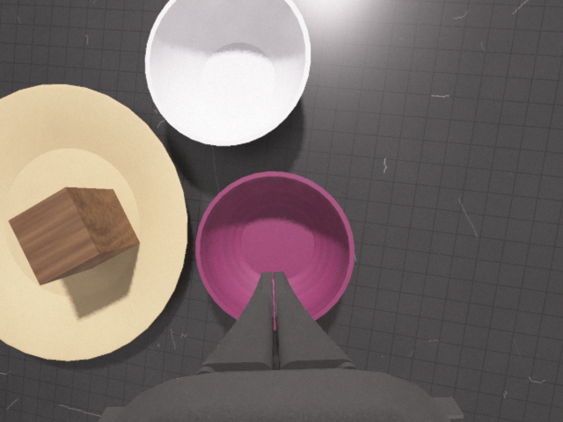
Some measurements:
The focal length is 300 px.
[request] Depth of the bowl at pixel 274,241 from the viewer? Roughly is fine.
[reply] ~230 millimeters.
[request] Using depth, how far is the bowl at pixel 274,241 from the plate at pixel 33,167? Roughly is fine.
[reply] ~213 millimeters.
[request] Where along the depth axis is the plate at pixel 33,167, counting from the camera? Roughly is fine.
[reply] ~243 millimeters.
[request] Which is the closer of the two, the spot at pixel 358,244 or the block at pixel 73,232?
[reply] The block at pixel 73,232.
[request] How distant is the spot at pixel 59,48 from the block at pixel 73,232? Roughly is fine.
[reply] ~166 millimeters.
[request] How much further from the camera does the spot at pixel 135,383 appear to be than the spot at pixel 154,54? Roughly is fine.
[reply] ~50 millimeters.
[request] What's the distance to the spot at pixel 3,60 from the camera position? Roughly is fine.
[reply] ~246 millimeters.
